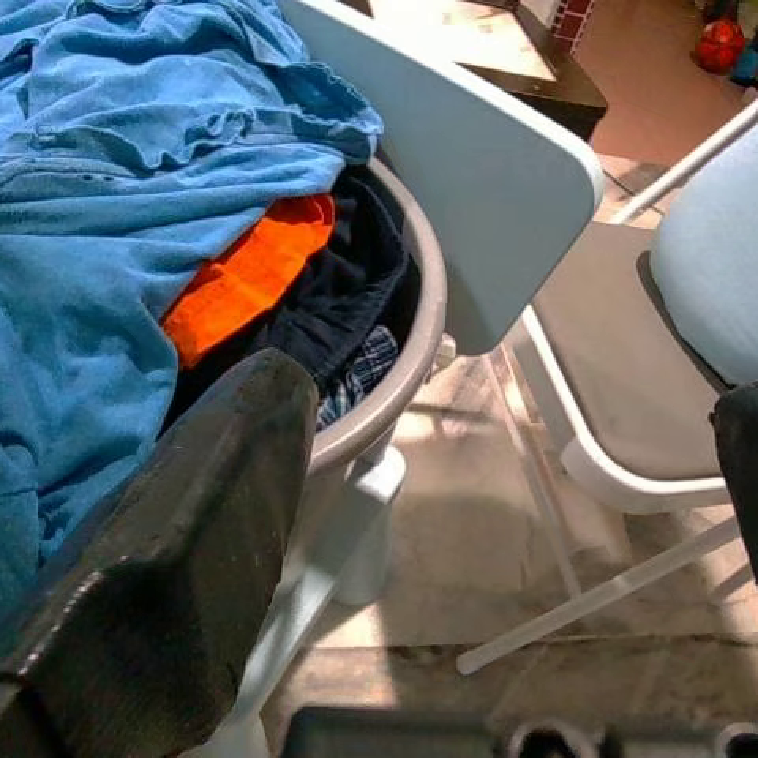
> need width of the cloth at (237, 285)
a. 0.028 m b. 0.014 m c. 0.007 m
a
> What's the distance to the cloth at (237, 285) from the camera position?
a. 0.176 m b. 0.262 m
b
